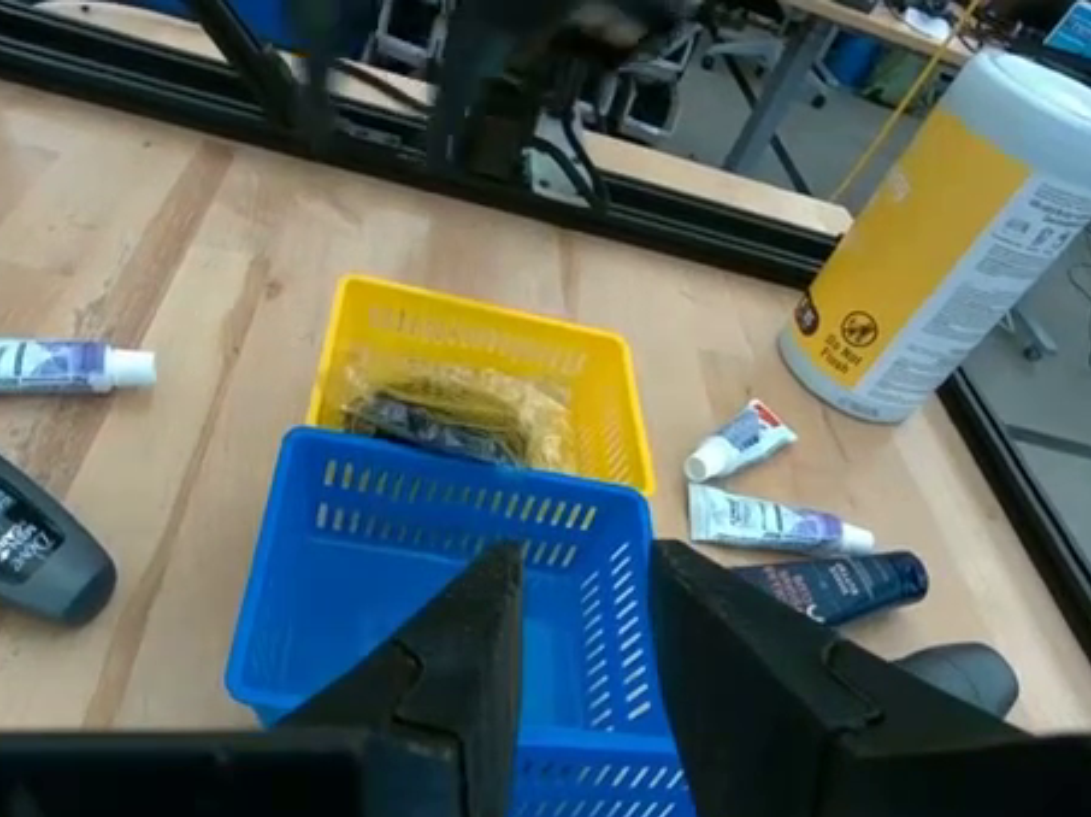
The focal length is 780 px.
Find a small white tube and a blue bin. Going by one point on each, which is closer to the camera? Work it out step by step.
Small white tube: at (747, 521), depth ≈ 41.3 cm
Blue bin: at (384, 514), depth ≈ 33.2 cm
Comparison: 33.2 < 41.3
Closer: blue bin
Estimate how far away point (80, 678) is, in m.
0.274
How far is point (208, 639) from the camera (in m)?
0.298
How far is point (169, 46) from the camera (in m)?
0.560
